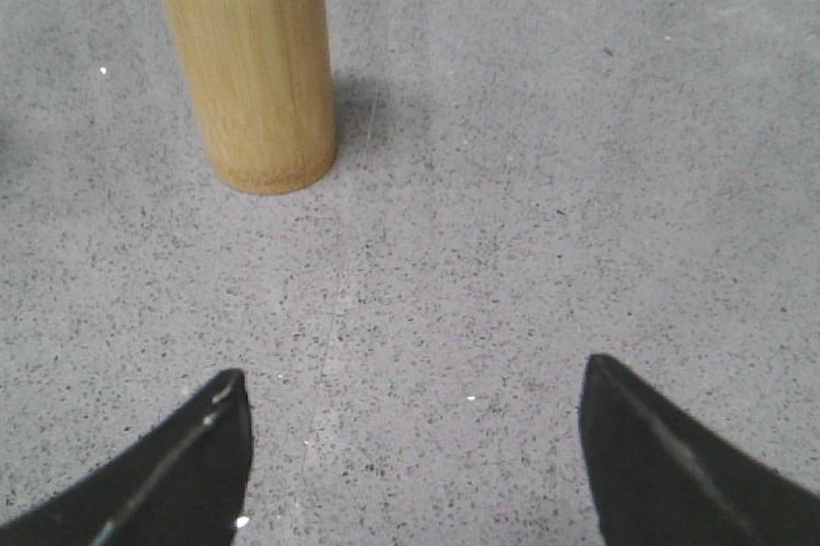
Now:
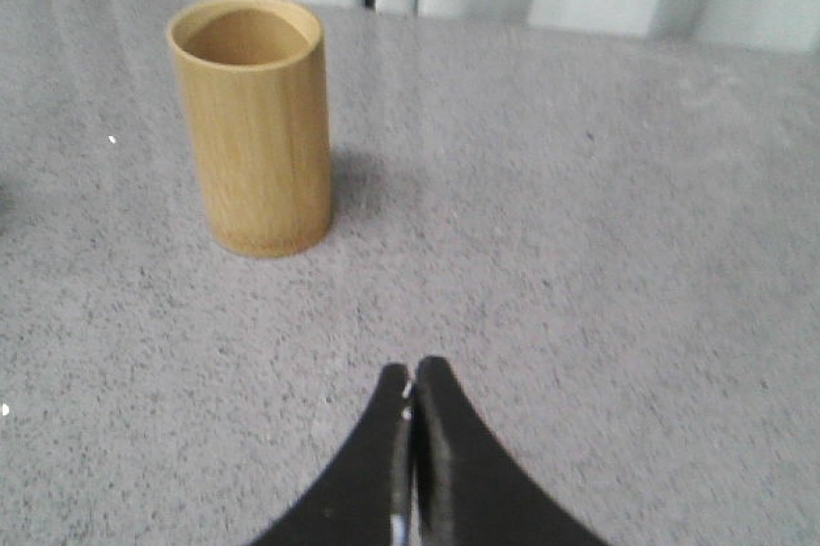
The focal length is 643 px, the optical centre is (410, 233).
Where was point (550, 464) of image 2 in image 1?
[565, 398]
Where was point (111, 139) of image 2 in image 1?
[103, 70]
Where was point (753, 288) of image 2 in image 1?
[777, 212]
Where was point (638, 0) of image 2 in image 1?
out of view
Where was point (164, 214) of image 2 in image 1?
[162, 149]
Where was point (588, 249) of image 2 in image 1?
[605, 175]
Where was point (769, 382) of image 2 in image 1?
[790, 310]
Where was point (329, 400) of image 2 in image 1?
[340, 338]
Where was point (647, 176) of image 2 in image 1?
[668, 94]
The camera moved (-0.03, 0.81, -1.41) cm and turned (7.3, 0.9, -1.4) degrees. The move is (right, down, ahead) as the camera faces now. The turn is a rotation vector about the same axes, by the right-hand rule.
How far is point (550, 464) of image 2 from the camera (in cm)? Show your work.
Match in image 1: (565, 398)
Lens distortion: small
With the camera's turn undone = (565, 398) rotated by (-7.3, -0.9, 1.4) degrees = (555, 492)
Shift in y = 492 − 464 = 28 px
Pixels from centre = 492 − 233 = 259 px
Depth = (focal length × move down − pixels from centre × move ahead) / shift = (643 × 0.81 − 259 × (-1.41)) / 28 = (520.83 − (-365.19)) / 28 = 886.02 / 28 = 31.6 cm
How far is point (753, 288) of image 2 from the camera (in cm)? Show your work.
Match in image 1: (777, 212)
Lens distortion: small
With the camera's turn undone = (777, 212) rotated by (-7.3, -0.9, 1.4) degrees = (765, 303)
Shift in y = 303 − 288 = 15 px
Pixels from centre = 303 − 233 = 70 px
Depth = (focal length × move down − pixels from centre × move ahead) / shift = (643 × 0.81 − 70 × (-1.41)) / 15 = (520.83 − (-98.7)) / 15 = 619.53 / 15 = 41.3 cm
